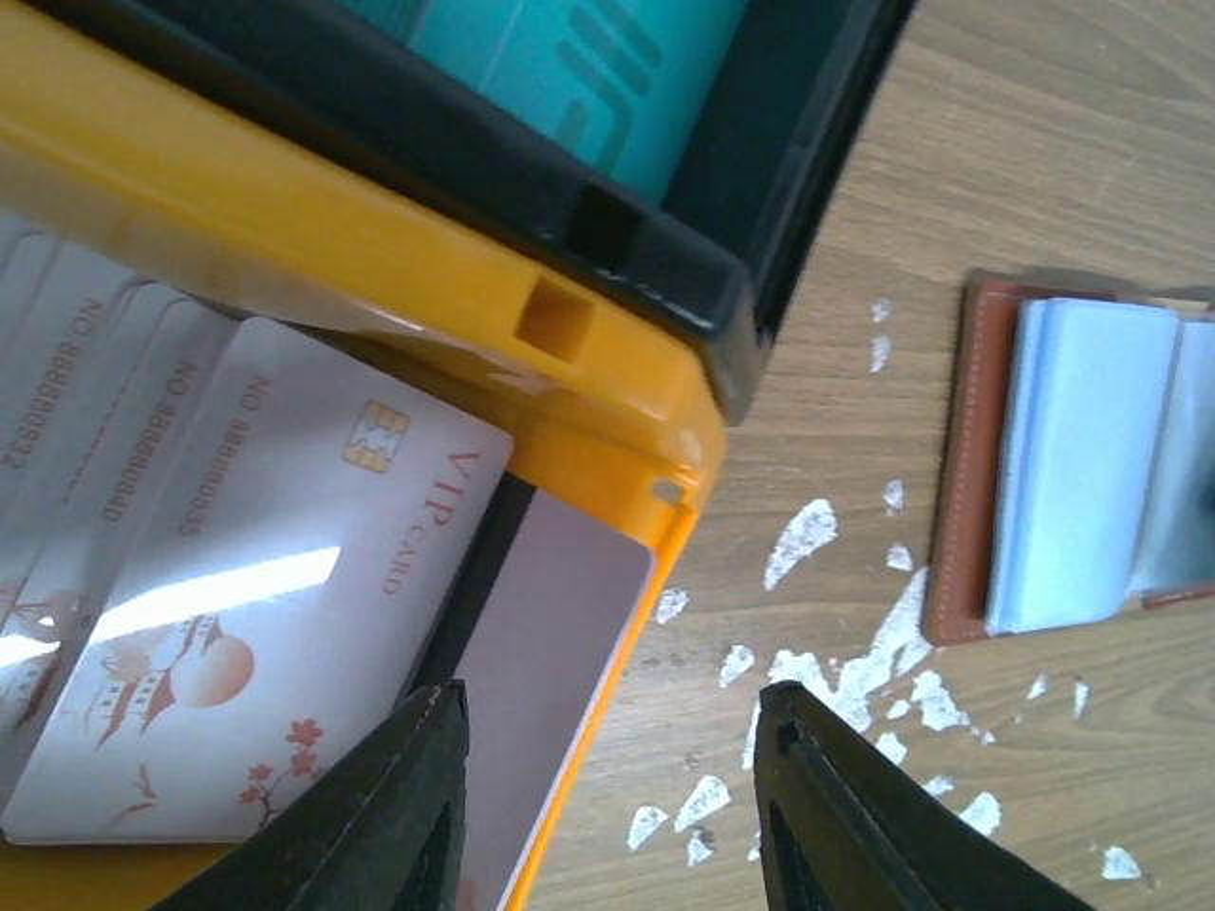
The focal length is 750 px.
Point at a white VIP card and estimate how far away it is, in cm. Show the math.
Pixel: (262, 627)
Edges: (158, 840), (383, 377)
Size in pixels = √((383 − 158)² + (840 − 377)²) = 515 px
Real size ≈ 8.7 cm
Distance = focal length × real size ÷ size in pixels = 750 × 8.7 ÷ 515 = 12.7 cm
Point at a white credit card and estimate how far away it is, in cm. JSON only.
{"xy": [44, 634], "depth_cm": 11.2}
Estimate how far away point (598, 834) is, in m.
0.183
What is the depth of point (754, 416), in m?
0.179
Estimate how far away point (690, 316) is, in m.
0.080
